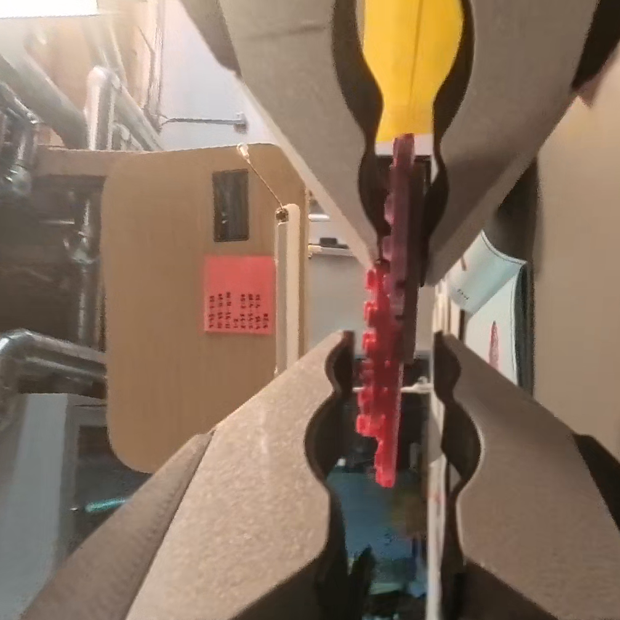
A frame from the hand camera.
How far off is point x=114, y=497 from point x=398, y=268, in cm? 459
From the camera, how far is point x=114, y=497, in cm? 415
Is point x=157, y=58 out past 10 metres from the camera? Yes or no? No.
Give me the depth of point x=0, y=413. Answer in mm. 2849
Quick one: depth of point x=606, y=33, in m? 0.08
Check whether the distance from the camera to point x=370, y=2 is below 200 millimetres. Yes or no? No.
